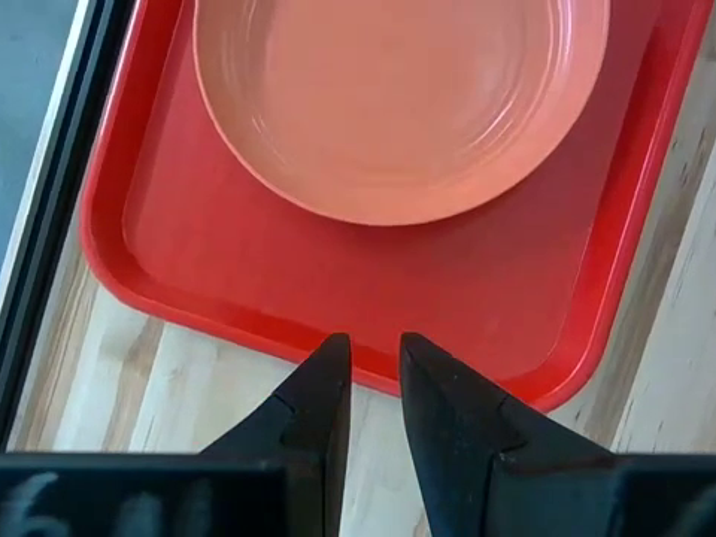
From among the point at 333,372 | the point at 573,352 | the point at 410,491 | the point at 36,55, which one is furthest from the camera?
the point at 36,55

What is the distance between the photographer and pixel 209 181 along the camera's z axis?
1.112 ft

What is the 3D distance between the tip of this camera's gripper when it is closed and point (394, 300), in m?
0.216

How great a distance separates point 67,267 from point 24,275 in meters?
0.029

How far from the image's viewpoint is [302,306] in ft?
1.085

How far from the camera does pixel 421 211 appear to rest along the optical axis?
29.2 centimetres

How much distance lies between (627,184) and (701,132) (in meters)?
0.064

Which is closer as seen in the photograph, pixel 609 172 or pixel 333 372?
pixel 333 372

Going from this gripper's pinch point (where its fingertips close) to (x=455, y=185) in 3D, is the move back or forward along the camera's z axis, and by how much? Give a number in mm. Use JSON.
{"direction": "forward", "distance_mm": 191}

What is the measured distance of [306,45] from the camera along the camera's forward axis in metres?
0.328

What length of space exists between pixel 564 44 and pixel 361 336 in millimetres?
220

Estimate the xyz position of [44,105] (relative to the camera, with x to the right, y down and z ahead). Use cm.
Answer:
(-86.2, -44.8, 127.9)

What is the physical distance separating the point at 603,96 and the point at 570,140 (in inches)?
1.37

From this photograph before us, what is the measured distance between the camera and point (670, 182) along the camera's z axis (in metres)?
0.313

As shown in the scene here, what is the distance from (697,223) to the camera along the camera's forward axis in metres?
0.311

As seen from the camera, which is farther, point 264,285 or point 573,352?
point 264,285

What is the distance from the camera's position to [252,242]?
335 millimetres

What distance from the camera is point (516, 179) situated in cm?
28.2

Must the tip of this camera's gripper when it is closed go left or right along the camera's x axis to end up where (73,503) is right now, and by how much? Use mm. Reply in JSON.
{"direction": "left", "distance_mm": 26}

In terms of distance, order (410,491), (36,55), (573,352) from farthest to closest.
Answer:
(36,55), (410,491), (573,352)

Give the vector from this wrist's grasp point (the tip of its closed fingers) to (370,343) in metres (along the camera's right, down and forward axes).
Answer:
(0.003, 0.031, 0.216)

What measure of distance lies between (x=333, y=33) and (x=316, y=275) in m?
0.164

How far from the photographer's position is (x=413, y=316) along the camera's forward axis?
324 millimetres

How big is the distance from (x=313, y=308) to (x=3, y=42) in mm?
1522

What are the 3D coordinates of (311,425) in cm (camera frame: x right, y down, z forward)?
(-0.6, 2.1, 6.4)

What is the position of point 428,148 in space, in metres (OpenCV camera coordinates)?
(0.046, -0.078, 0.318)

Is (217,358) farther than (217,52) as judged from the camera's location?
Yes
